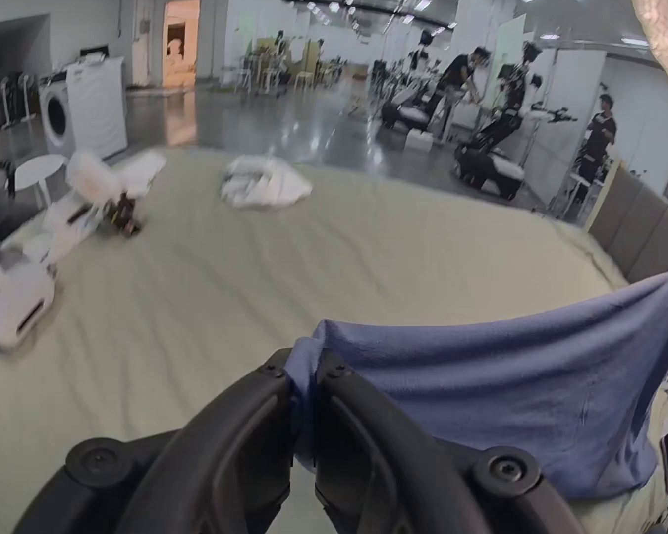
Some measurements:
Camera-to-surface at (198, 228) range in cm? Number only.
55.4
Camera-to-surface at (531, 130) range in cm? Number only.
268.1
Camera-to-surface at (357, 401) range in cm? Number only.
7.8
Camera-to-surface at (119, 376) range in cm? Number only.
28.7
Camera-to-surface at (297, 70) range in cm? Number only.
529.3
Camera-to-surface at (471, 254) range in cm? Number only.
65.6
